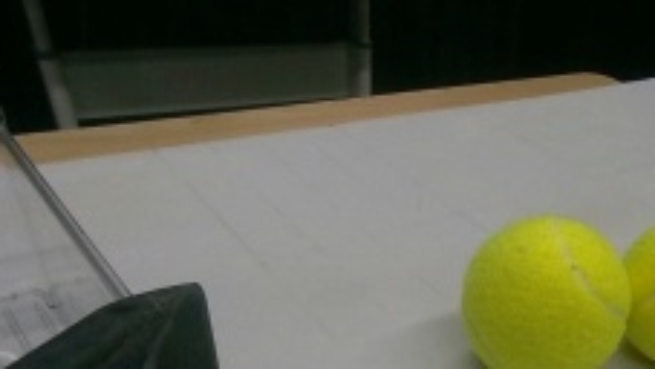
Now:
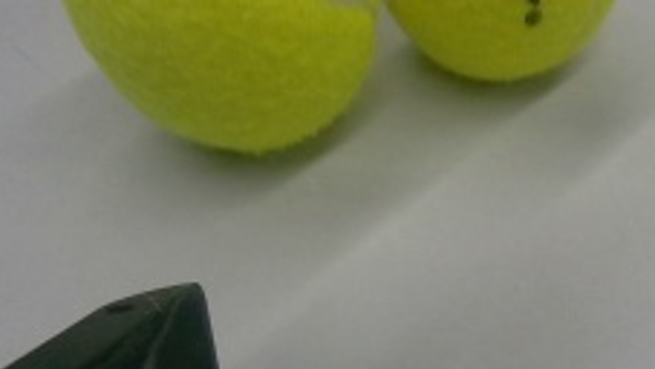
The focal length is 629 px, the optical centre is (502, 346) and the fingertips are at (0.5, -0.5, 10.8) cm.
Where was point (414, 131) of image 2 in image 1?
out of view
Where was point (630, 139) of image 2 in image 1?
out of view
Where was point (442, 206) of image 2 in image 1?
out of view
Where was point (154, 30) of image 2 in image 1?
[495, 297]
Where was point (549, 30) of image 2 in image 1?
out of view
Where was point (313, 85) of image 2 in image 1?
[581, 350]
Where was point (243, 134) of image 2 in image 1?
out of view
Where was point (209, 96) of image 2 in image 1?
[519, 345]
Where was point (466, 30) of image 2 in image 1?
out of view
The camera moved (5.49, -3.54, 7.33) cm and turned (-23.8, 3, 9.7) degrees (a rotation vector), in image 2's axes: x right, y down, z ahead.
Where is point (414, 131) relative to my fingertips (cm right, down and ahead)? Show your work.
Same point in image 1: out of view, so can't triangulate
Estimated depth: about 17.9 cm
Right of the camera = (x - centre x) * depth / focal length = (414 - 502) * 17.9 / 629 = -2.5 cm
Down from the camera = (y - centre y) * depth / focal length = (131 - 346) * 17.9 / 629 = -6.1 cm
Offset = (right, down, depth) - fingertips = (-2.5, -6.1, 17.9) - (0.5, -0.5, 10.8) = (-3.0, -5.6, 7.1) cm
If I closed now, would that point be between the fingertips? no
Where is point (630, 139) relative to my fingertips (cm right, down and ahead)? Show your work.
Same point in image 1: out of view, so can't triangulate
Estimated depth: about 18.2 cm
Right of the camera = (x - centre x) * depth / focal length = (630 - 502) * 18.2 / 629 = 3.7 cm
Down from the camera = (y - centre y) * depth / focal length = (139 - 346) * 18.2 / 629 = -6.0 cm
Offset = (right, down, depth) - fingertips = (3.7, -6.0, 18.2) - (0.5, -0.5, 10.8) = (3.2, -5.5, 7.4) cm
If I closed now, would that point be between the fingertips? no
